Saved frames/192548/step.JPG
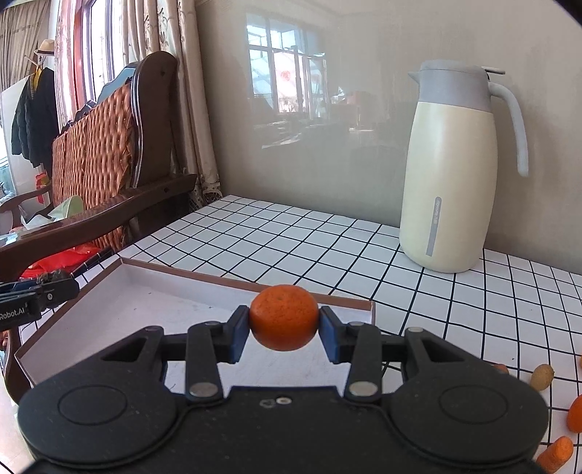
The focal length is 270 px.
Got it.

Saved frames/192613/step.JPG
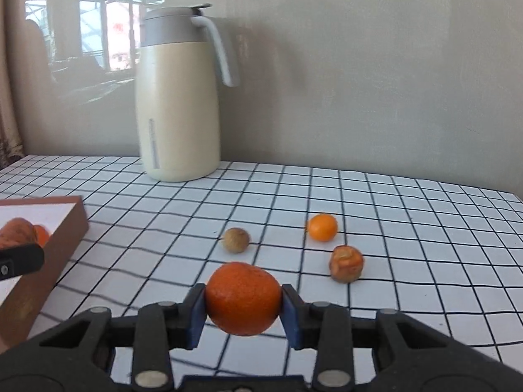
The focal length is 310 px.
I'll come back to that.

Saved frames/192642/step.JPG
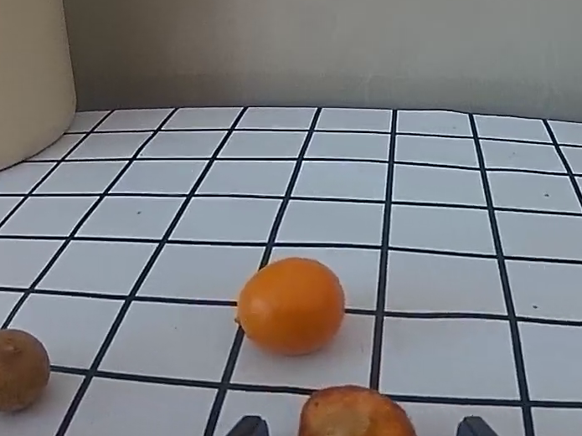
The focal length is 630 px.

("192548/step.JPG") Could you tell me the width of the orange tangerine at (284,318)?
3.3 centimeters
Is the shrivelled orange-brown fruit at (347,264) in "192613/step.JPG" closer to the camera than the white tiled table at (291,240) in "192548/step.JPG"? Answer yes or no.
yes
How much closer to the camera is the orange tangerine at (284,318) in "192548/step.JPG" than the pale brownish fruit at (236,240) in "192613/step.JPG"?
18.8 centimeters
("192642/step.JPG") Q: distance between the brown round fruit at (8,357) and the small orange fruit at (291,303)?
9.0 centimeters
